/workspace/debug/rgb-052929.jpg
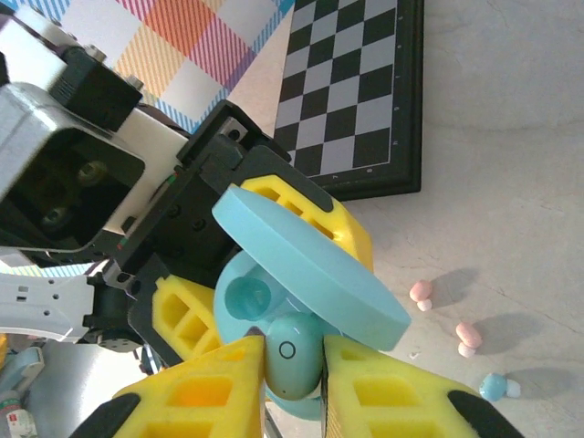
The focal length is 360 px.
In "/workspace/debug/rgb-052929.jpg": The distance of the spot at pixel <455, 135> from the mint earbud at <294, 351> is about 34.5 cm.
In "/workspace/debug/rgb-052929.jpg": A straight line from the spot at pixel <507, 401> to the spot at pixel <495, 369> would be 2.3 cm long.
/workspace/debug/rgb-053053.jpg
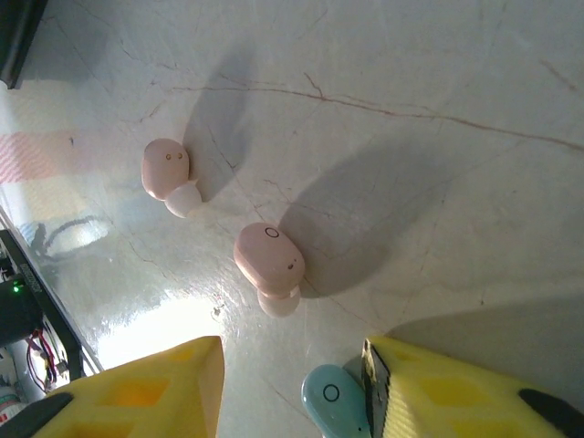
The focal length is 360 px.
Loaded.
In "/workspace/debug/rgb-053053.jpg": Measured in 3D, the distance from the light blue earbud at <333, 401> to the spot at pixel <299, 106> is 7.7 cm.
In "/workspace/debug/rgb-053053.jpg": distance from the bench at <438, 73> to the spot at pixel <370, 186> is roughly 2.6 cm
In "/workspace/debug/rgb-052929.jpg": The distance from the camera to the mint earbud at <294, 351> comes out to 8.4 cm.
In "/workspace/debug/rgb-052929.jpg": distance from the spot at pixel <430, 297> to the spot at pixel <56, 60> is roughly 32.1 cm
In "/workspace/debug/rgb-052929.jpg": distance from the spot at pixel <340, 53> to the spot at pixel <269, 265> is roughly 42.7 cm
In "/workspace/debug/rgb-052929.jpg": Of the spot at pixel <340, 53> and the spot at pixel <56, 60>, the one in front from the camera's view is the spot at pixel <56, 60>.
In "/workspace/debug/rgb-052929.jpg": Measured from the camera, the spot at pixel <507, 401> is 27.0 cm away.
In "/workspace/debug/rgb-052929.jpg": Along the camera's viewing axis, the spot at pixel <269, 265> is 7.8 cm out.
